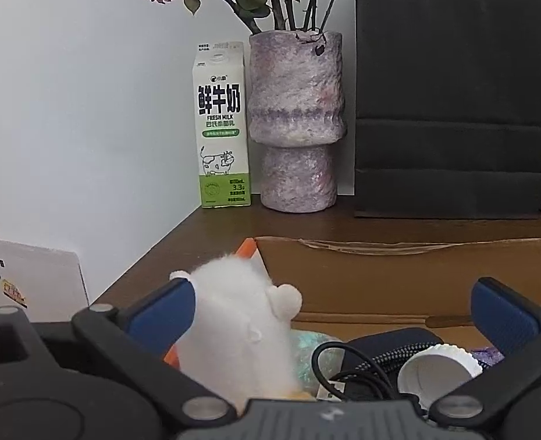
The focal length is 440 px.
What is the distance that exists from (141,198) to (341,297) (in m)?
0.542

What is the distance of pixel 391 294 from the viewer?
0.318 metres

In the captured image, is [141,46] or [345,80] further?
[141,46]

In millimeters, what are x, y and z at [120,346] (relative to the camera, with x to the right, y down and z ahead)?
(-31, 26, 83)

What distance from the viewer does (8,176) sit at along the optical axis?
33.61 inches

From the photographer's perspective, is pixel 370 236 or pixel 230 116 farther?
pixel 230 116

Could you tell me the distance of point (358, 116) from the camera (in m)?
0.529

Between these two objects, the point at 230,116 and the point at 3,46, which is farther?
the point at 3,46

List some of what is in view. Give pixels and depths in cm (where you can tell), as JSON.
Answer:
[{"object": "milk carton", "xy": [221, 128], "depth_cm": 59.3}, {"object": "open cardboard box", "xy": [448, 251], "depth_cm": 29.7}, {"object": "white ridged-cap bottle", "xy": [434, 370]}, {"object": "black paper bag", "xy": [451, 93], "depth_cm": 49.1}, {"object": "white plush toy", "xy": [239, 326], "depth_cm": 16.7}]

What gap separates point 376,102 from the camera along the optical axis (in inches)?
20.39

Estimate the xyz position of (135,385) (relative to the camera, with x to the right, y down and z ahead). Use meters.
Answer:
(-0.025, 0.030, 0.072)

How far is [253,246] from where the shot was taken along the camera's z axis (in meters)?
0.318

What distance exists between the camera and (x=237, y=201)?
2.052 feet

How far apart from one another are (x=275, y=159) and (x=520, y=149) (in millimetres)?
325

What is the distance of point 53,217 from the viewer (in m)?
0.851

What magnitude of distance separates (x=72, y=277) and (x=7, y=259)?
0.217 metres

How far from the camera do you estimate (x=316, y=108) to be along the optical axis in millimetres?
533

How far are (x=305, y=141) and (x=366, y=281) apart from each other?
0.888 ft
